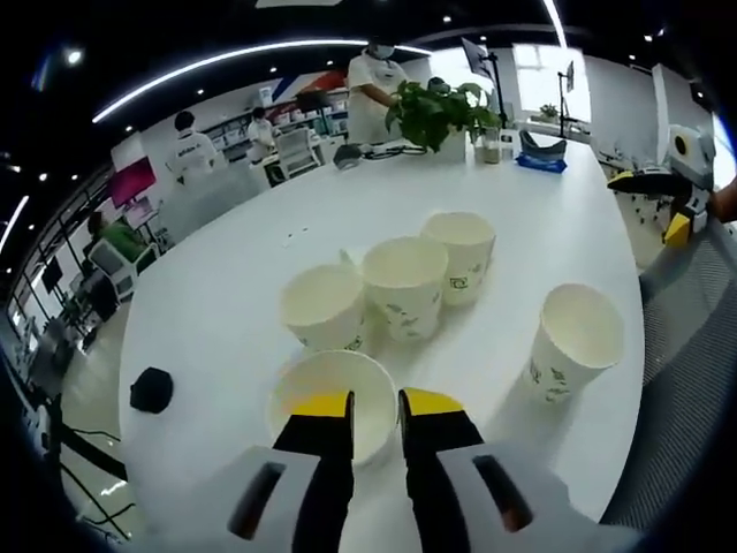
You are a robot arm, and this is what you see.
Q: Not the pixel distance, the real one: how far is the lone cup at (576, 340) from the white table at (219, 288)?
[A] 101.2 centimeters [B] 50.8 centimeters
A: [B] 50.8 centimeters
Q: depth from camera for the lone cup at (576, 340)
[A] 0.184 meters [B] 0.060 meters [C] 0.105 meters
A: [C] 0.105 meters
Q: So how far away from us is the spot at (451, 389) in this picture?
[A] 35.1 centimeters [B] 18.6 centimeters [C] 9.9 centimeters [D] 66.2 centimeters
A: [B] 18.6 centimeters
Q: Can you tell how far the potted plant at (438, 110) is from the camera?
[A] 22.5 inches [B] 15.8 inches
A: [A] 22.5 inches
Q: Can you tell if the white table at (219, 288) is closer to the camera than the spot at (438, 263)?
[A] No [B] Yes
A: [A] No
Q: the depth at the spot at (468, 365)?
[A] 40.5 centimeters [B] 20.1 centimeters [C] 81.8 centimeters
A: [B] 20.1 centimeters
